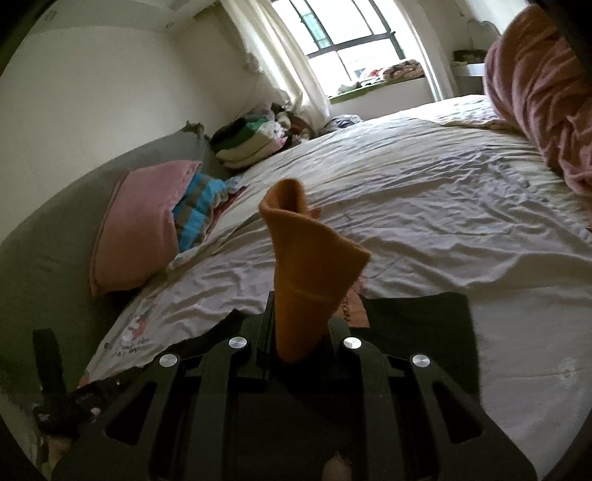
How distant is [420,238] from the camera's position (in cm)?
33.7

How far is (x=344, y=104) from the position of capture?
88.42 inches

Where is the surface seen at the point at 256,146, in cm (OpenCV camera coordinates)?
(-29.7, -75.2, 164.7)

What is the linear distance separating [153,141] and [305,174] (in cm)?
125.7

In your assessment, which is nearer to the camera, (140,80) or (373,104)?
(140,80)

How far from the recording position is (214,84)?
2.161 metres

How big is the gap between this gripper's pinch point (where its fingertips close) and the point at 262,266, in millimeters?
380

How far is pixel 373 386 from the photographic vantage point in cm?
5.2

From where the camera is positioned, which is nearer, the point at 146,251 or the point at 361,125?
the point at 146,251

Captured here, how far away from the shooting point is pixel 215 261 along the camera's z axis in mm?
618

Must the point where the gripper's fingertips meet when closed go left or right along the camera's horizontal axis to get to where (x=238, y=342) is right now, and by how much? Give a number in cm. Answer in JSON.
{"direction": "left", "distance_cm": 2.1}

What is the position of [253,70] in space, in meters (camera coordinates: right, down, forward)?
(-0.471, -1.978, 2.022)

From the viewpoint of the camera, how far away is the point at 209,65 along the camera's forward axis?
2.010 meters

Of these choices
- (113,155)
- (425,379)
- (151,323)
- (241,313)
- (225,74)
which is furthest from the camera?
(225,74)

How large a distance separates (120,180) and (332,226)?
3.581 feet

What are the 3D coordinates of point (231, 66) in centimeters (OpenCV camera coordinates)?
(-75.5, -211.2, 202.3)

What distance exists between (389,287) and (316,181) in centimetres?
56.5

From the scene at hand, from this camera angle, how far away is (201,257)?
2.162ft

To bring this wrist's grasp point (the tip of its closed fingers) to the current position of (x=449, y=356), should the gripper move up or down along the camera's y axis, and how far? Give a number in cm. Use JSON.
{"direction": "down", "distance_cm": 8.5}

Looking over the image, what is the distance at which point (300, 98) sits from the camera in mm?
2133

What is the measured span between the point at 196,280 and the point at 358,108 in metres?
2.566

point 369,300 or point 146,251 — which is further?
point 146,251

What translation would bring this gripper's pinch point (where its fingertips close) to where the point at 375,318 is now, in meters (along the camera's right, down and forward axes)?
(0.105, 0.061, 0.142)

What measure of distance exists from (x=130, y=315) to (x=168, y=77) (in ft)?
7.658

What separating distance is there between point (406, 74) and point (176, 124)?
2.557 m

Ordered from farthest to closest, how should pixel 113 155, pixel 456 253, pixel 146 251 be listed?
pixel 113 155, pixel 146 251, pixel 456 253

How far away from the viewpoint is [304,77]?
6.354 feet
